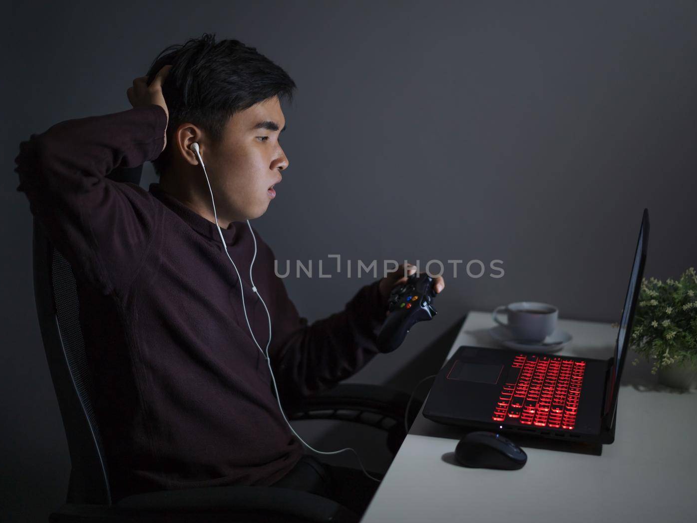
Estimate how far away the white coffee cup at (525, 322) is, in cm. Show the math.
Endpoints: (492, 317), (558, 317)
True span ≈ 13.9 cm
Span in pixels = 558 − 492 = 66 px
Focal length ≈ 590 px
Distance from the camera = focal length × true span / span in pixels = 590 × 13.9 / 66 = 124.3 cm
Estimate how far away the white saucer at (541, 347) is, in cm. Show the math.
Endpoints: (490, 335), (572, 339)
True span ≈ 17.6 cm
Span in pixels = √((572 − 490)² + (339 − 335)²) = 82 px
Distance from the camera = focal length × true span / span in pixels = 590 × 17.6 / 82 = 126.6 cm
